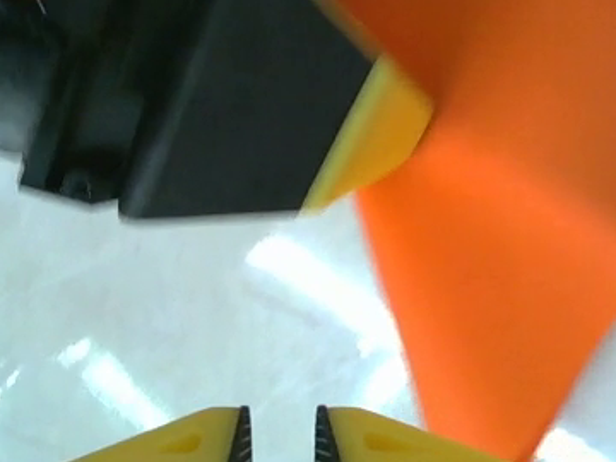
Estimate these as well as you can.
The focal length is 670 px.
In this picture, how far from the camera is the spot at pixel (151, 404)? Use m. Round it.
The spot at pixel (151, 404) sits about 0.23m away.

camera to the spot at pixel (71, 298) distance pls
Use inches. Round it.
That's 10in.

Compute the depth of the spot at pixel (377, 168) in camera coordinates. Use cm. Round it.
Roughly 15cm.

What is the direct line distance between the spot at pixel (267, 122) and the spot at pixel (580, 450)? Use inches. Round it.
4in or so.

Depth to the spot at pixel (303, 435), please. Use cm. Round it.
It's roughly 20cm from the lens.

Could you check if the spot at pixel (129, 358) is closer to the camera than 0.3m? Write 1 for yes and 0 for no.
1

